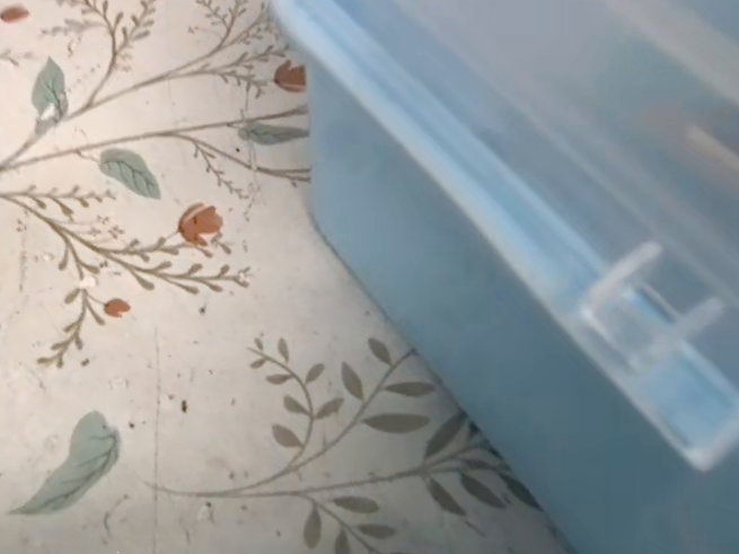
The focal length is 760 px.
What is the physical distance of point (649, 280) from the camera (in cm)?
10.3

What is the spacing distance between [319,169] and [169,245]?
0.046 m

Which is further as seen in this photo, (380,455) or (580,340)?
(380,455)

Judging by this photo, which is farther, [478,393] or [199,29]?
[199,29]

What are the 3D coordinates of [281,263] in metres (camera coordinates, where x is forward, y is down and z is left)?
(0.190, -0.003, 0.023)

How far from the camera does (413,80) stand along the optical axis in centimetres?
12.3

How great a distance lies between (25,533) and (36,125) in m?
0.112

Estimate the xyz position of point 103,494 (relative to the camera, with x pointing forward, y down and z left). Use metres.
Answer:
(0.158, 0.045, 0.058)

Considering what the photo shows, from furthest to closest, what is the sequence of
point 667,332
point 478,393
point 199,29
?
point 199,29, point 478,393, point 667,332

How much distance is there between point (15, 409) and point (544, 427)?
11.3 centimetres

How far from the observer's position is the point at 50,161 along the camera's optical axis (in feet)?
0.660

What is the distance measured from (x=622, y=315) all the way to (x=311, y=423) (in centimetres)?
8.3

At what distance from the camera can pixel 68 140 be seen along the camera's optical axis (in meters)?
0.206

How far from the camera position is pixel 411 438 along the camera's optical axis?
171 mm

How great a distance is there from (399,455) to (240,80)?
4.36 inches

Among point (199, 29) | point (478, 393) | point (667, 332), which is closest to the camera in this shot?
point (667, 332)

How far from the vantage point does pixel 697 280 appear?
101 millimetres

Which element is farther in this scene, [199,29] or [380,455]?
[199,29]

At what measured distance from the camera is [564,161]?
11.0 cm

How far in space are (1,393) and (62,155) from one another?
0.069 metres

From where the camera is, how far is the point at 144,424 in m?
0.167

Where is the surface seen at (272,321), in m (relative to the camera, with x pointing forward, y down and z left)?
(0.183, 0.010, 0.024)

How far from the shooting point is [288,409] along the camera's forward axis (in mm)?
172
